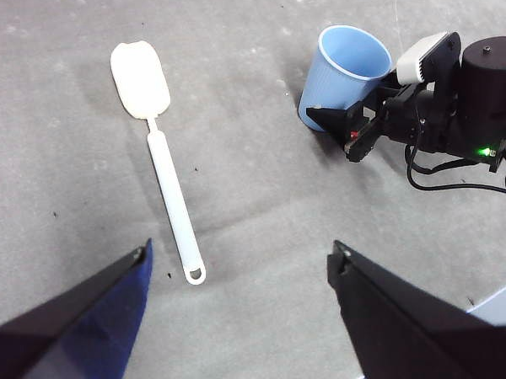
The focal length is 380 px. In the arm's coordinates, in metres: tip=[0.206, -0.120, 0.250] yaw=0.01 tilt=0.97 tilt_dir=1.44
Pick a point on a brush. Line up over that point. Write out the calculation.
Brush: pixel (164, 173)
Where the gripper would land: (187, 374)
Error right in the image ~ -0.038 m
Error up in the image ~ 0.179 m
Image right, in the arm's axes = (cos(yaw), sin(yaw)) = (cos(0.01), sin(0.01)) = (1.000, 0.010)
Image up, in the arm's axes = (-sin(yaw), cos(yaw)) = (-0.010, 1.000)
Move = error right * image right + error up * image up = -0.038 * (1.000, 0.010) + 0.179 * (-0.010, 1.000) = (-0.040, 0.179) m
Target = tip + move = (0.206, -0.120) + (-0.040, 0.179) = (0.166, 0.059) m
Length of the move = sqrt((-0.040)**2 + 0.179**2) = 0.183 m
Already lined up (within 0.02 m)? 0.183 >= 0.02, so no
